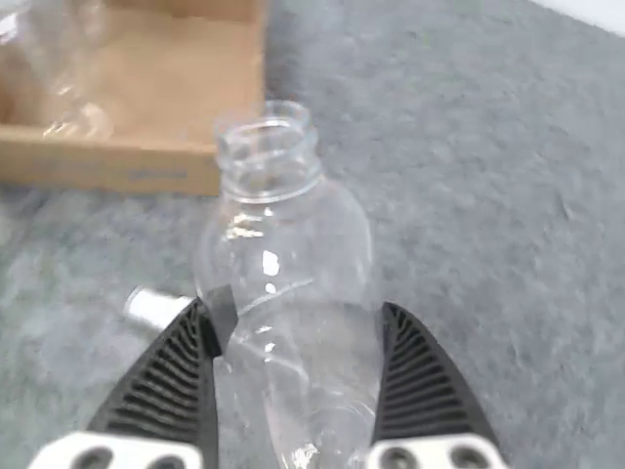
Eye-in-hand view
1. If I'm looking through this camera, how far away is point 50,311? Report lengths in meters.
The depth is 0.24m.
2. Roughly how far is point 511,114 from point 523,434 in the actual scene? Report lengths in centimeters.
About 25cm apart.
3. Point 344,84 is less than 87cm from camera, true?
Yes
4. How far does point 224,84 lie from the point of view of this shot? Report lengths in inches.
13in, roughly.
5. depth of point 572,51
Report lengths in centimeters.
43cm, roughly.
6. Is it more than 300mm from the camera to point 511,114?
Yes
